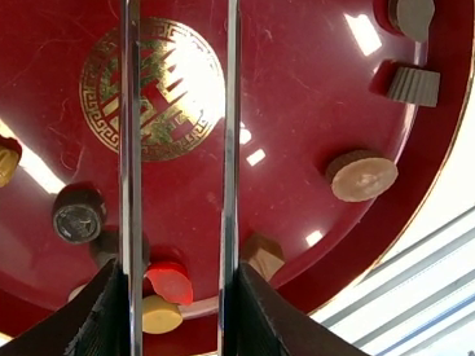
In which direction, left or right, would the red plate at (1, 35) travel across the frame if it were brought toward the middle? Right
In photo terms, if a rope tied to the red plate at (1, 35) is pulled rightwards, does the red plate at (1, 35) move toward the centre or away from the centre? Toward the centre
